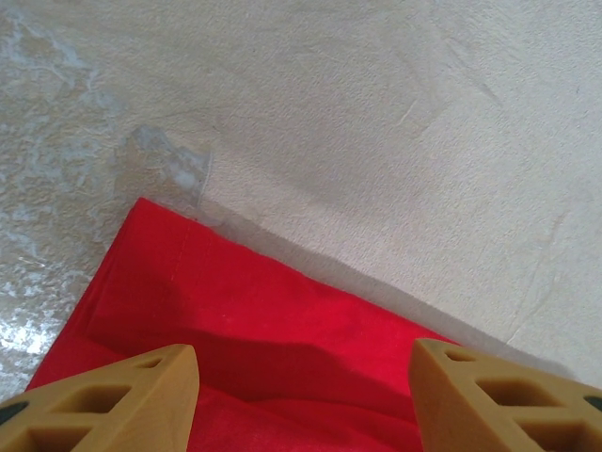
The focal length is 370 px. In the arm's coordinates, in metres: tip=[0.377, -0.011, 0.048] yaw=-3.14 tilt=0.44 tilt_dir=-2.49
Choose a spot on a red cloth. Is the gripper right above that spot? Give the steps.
Red cloth: pixel (264, 312)
Where the gripper would land: (276, 322)
Error right in the image ≈ -0.004 m
Error up in the image ≈ 0.004 m
Image right, in the arm's axes = (cos(yaw), sin(yaw)) = (cos(-3.14), sin(-3.14)) = (-1.000, -0.002)
Image up, in the arm's axes = (-sin(yaw), cos(yaw)) = (0.002, -1.000)
Move = error right * image right + error up * image up = -0.004 * (-1.000, -0.002) + 0.004 * (0.002, -1.000) = (0.004, -0.004) m
New position = tip + move = (0.377, -0.011) + (0.004, -0.004) = (0.381, -0.015) m
Length of the move = sqrt(0.004^2 + (-0.004)^2) = 0.006 m
Lined up (within 0.02 m)? 0.006 < 0.02, so yes
